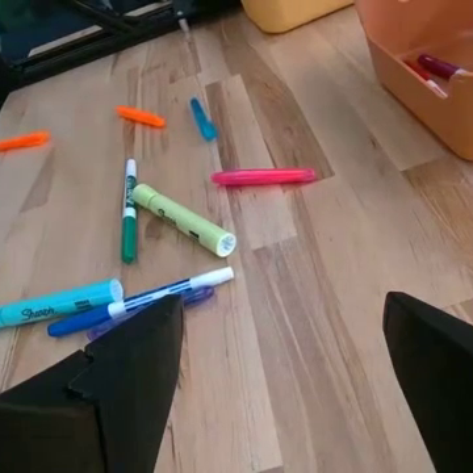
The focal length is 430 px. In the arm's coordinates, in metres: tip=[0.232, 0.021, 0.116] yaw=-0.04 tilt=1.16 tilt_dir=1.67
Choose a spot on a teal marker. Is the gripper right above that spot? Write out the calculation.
Teal marker: at (87, 297)
Going straight down, the gripper lands at: (357, 467)
Gap right in the image ≈ -0.168 m
Gap up in the image ≈ 0.119 m
Image right, in the arm's axes = (cos(yaw), sin(yaw)) = (cos(-0.04), sin(-0.04)) = (0.999, -0.040)
Image up, in the arm's axes = (-sin(yaw), cos(yaw)) = (0.040, 0.999)
Move = gap right × image right + gap up × image up = -0.168 × (0.999, -0.040) + 0.119 × (0.040, 0.999) = (-0.163, 0.126) m
New position = tip + move = (0.232, 0.021) + (-0.163, 0.126) = (0.069, 0.147) m
Distance to move = √((-0.163)² + 0.126²) = 0.206 m
Lined up (within 0.02 m)? 0.206 ≥ 0.02, so no
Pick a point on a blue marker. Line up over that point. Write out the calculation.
Blue marker: at (206, 126)
Going straight down, the gripper lands at: (357, 467)
Gap right in the image ≈ -0.094 m
Gap up in the image ≈ 0.320 m
Image right, in the arm's axes = (cos(yaw), sin(yaw)) = (cos(-0.04), sin(-0.04)) = (0.999, -0.040)
Image up, in the arm's axes = (-sin(yaw), cos(yaw)) = (0.040, 0.999)
Move = gap right × image right + gap up × image up = -0.094 × (0.999, -0.040) + 0.320 × (0.040, 0.999) = (-0.081, 0.323) m
New position = tip + move = (0.232, 0.021) + (-0.081, 0.323) = (0.151, 0.344) m
Distance to move = √((-0.081)² + 0.323²) = 0.333 m
Lined up to begin with (within 0.02 m)? 0.333 ≥ 0.02, so no
